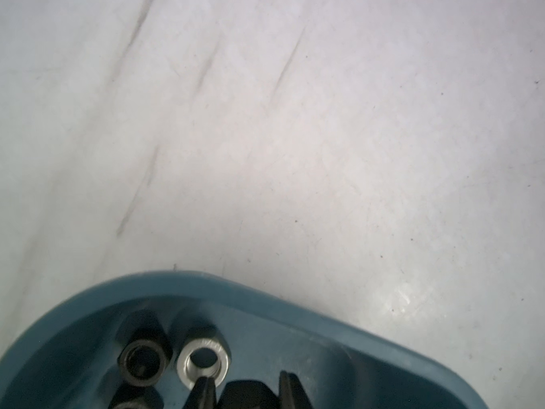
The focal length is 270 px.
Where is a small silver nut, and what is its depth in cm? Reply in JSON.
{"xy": [205, 357], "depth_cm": 13.1}
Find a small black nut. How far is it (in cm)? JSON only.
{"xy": [145, 355], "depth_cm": 12.6}
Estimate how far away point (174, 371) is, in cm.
13.2
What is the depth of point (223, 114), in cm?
13.0
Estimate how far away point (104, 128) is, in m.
0.12
